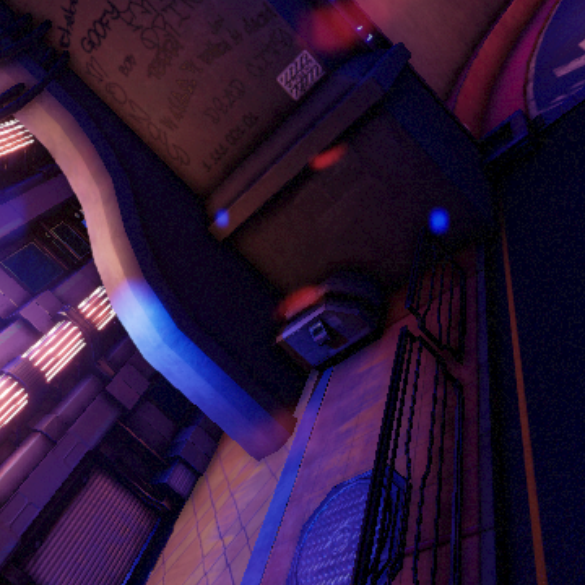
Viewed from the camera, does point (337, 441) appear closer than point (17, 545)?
Yes

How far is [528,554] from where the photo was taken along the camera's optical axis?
523 centimetres

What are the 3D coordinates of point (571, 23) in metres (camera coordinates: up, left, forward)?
(10.30, -10.69, 18.16)

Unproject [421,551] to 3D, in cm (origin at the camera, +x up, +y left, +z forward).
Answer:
(-274, -142, 603)

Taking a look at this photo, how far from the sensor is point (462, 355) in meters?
7.95

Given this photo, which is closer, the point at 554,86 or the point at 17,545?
the point at 17,545

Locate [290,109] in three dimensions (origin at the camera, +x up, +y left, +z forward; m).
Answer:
(3.95, 0.04, 10.68)

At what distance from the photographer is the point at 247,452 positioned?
10.9 meters

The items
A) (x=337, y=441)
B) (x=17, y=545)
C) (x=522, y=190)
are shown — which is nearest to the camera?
(x=337, y=441)

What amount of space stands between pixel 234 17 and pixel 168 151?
11.9 ft

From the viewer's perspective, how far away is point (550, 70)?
15830mm

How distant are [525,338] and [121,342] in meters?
9.67

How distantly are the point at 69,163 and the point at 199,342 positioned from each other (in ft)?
15.5

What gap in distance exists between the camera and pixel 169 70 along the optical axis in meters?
11.0

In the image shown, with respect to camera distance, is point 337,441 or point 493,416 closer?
point 493,416

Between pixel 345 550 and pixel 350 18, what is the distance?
12.1 meters

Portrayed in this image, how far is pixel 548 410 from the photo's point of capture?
245 inches

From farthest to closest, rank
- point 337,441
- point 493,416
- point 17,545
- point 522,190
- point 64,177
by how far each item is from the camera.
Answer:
point 64,177, point 522,190, point 17,545, point 337,441, point 493,416

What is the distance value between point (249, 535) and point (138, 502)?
4084 mm

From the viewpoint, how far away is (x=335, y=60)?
34.0 feet

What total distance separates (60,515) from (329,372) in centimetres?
587

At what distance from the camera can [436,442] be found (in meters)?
7.08

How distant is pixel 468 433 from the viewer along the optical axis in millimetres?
6717
